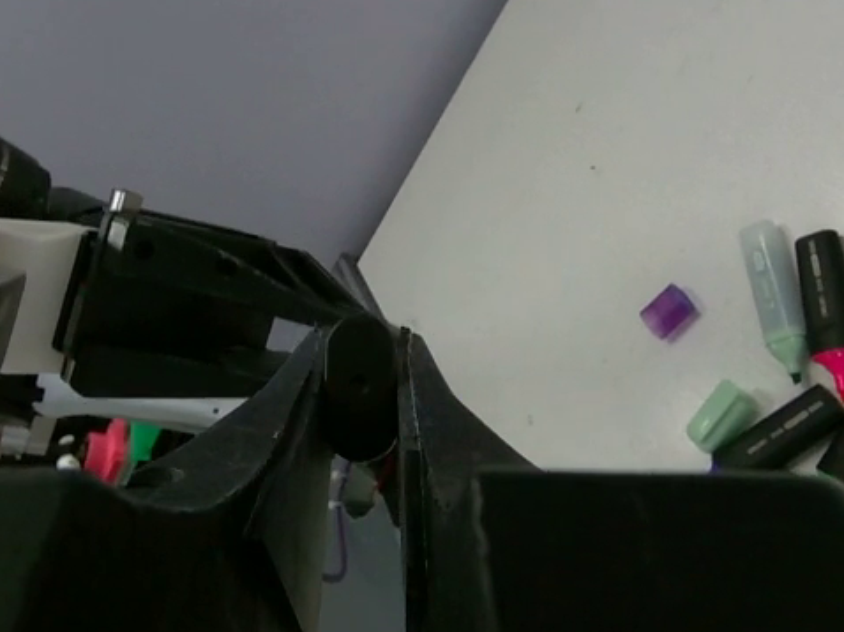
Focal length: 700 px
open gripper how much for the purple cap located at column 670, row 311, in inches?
1.3 inches.
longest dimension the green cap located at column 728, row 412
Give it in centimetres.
4.2 centimetres.
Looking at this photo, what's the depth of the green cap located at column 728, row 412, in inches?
16.0 inches.
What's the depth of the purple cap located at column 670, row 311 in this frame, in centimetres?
46.7 centimetres.
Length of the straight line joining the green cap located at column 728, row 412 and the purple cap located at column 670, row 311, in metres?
0.082 metres.
